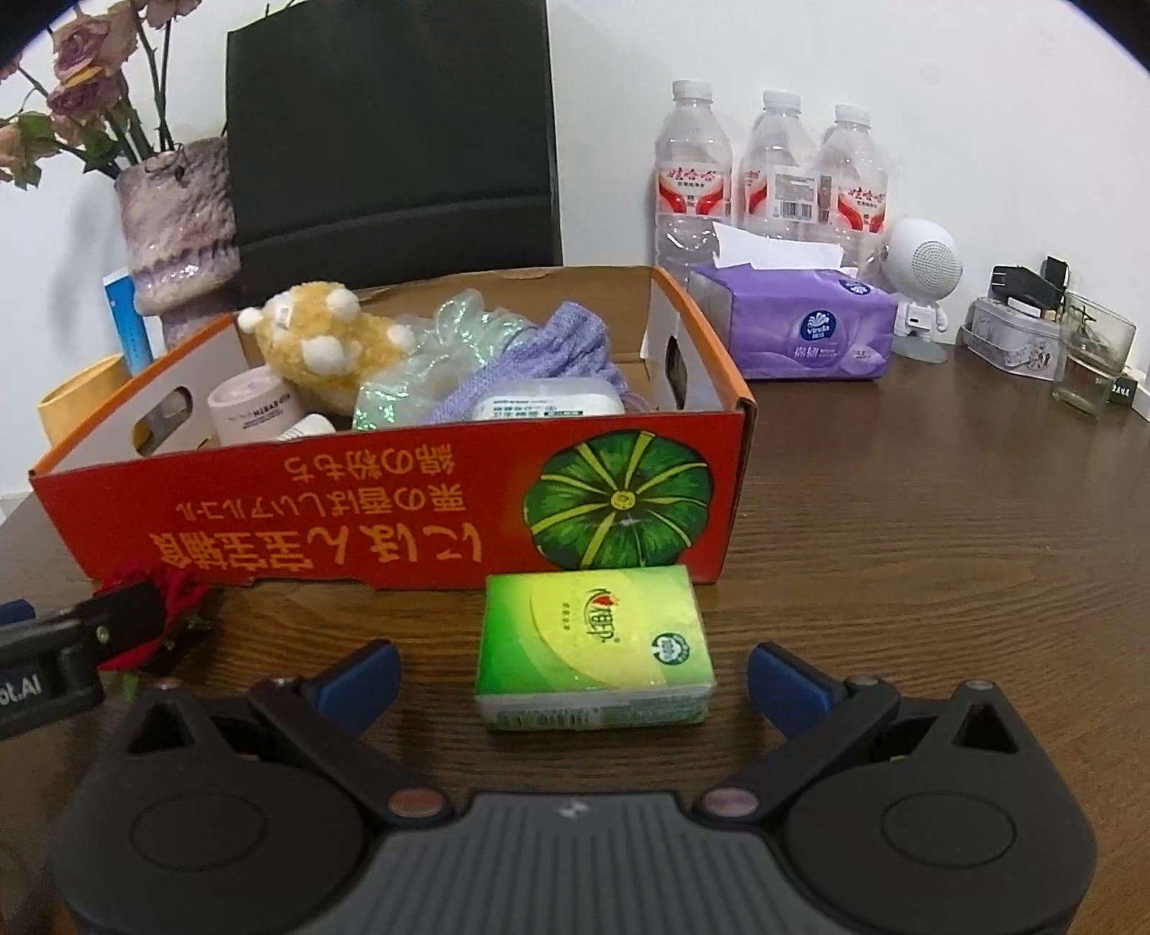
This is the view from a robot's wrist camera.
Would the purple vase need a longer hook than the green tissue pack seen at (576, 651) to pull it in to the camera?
Yes
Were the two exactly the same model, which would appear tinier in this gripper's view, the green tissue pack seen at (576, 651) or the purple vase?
The purple vase
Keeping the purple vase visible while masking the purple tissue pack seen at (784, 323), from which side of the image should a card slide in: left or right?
Right
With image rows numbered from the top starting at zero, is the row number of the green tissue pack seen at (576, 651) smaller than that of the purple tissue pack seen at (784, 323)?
No
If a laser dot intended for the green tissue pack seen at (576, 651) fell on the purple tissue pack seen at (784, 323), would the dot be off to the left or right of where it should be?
Right
